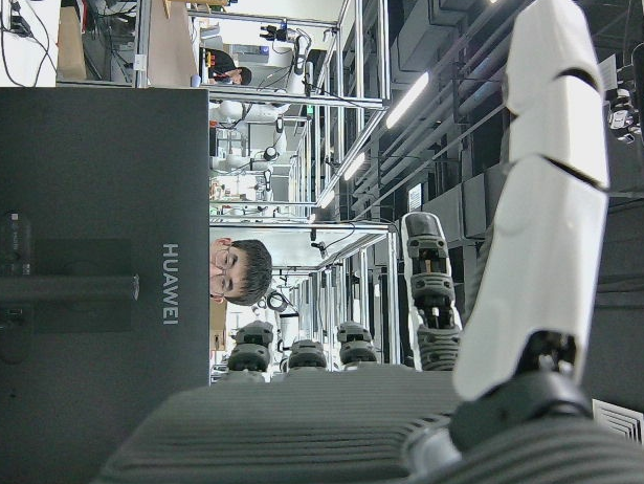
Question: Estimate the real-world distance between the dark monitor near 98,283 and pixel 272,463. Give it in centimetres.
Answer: 55.9

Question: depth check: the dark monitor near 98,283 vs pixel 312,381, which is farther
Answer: dark monitor near 98,283

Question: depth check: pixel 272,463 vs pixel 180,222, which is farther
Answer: pixel 180,222

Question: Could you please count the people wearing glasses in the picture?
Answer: One person

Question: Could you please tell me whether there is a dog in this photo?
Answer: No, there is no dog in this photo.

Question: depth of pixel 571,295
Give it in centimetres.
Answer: 7.6

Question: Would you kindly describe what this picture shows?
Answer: The photo, turned on its side, shows a robotic hand with white and grey fingers in front of the back of a dark Huawei screen, with people, metal frames and white robot arms in a workshop-like room behind.

